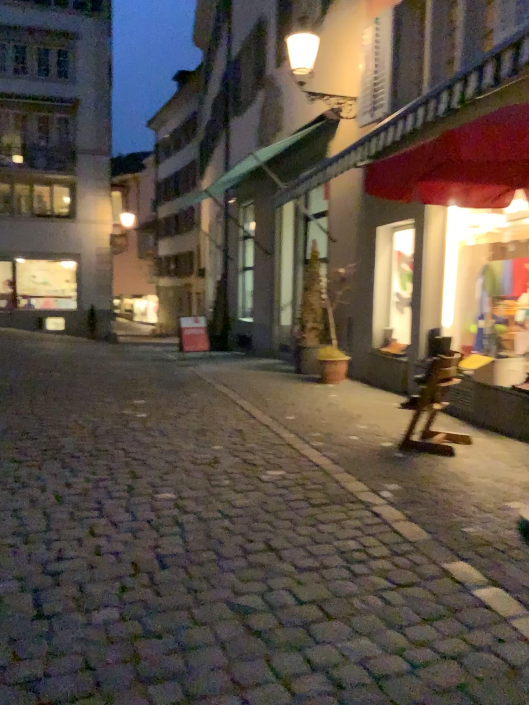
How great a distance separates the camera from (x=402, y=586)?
102 inches

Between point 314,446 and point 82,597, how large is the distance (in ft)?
8.83

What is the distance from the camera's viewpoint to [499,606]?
8.00ft

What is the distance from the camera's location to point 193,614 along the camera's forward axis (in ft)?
7.64

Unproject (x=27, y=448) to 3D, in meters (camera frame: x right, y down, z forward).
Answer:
(-1.81, 0.80, 4.51)

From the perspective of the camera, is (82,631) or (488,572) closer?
(82,631)

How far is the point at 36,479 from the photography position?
3.85 meters

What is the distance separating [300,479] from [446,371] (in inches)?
60.6

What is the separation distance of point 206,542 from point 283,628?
0.83 meters

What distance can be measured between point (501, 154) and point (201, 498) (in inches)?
99.4

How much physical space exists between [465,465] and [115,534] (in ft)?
8.27

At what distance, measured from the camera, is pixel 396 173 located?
2.91 meters

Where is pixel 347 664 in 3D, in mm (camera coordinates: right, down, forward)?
(292, 1113, 2055)

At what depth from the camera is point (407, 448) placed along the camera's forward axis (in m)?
4.67

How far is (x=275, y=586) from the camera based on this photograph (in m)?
2.56

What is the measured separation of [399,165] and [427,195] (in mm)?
956

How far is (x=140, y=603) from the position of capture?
2402 mm

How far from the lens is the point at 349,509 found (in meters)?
3.50

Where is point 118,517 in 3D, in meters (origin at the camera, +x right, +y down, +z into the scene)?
(-0.81, 0.96, 3.28)
